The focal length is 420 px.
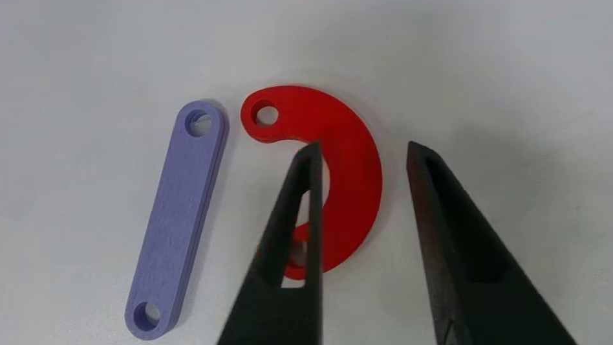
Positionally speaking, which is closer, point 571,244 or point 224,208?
point 571,244

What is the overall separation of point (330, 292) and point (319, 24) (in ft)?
0.34

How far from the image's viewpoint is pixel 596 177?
0.14 meters

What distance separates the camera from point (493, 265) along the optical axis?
8.1cm

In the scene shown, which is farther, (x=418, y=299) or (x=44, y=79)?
(x=44, y=79)

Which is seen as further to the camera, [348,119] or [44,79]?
[44,79]

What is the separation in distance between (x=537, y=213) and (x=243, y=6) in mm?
137

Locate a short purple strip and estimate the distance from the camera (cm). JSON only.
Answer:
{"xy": [178, 219], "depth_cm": 15.3}

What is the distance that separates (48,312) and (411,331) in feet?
0.46

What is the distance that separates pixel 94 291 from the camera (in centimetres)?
16.8

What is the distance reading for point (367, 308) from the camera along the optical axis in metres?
0.15

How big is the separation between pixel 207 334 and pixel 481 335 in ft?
0.38

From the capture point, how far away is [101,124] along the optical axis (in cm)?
17.7

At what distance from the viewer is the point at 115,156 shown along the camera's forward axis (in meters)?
0.17

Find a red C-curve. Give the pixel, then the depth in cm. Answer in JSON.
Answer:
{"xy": [355, 200], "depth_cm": 13.8}

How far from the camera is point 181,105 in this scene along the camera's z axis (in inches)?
6.72

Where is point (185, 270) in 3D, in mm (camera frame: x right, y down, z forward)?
(-43, 35, 153)

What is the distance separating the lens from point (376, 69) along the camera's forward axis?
15.6cm

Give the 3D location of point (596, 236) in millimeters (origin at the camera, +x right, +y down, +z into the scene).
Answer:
(97, 22, 133)
